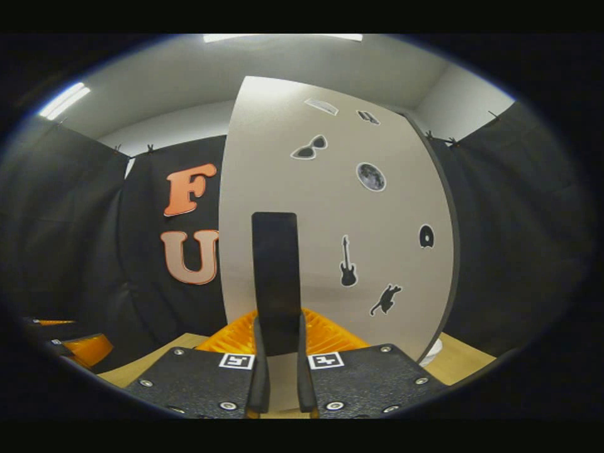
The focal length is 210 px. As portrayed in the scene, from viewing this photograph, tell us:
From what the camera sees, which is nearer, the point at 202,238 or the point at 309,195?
the point at 309,195

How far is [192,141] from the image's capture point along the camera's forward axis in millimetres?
872

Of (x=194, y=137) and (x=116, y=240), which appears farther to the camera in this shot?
(x=194, y=137)

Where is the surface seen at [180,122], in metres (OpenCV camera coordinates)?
(-0.984, -1.012, 1.236)

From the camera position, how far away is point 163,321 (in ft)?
2.176

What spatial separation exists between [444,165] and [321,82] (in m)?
1.482

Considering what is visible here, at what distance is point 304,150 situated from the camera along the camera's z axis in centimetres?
19.9

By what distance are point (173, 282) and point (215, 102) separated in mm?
1715

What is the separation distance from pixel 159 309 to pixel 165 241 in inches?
14.51

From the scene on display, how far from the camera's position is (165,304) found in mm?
746

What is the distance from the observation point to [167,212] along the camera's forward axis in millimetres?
789

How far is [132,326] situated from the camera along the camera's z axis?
563 mm

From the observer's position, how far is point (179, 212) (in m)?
0.801

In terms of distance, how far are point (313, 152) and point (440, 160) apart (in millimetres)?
1257

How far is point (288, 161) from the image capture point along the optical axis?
7.51 inches

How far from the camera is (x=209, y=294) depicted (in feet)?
2.601

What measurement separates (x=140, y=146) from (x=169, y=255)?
1142 mm

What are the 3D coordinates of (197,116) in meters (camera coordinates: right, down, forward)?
(-0.851, -1.075, 1.290)

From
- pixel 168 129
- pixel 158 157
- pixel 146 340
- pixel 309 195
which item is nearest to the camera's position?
pixel 309 195

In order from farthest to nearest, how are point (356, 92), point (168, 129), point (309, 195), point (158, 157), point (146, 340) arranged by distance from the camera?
point (356, 92)
point (168, 129)
point (158, 157)
point (146, 340)
point (309, 195)

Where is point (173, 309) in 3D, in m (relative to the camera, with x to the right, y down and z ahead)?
(-0.614, 0.458, 0.749)

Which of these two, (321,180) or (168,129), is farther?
(168,129)

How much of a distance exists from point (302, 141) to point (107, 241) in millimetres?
982
